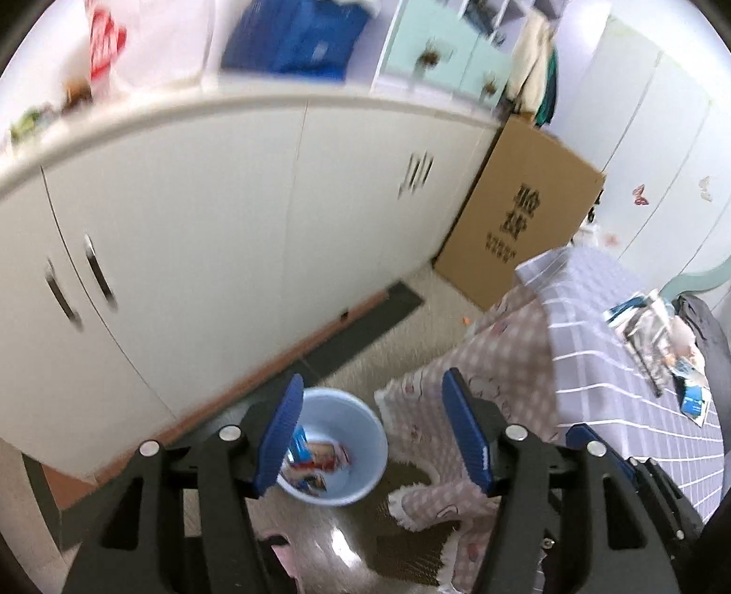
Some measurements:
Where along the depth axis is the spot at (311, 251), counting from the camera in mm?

646 mm

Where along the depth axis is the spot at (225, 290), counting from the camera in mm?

510 mm

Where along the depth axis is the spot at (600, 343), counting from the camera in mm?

216 mm

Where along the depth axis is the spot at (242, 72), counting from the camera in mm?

468 mm

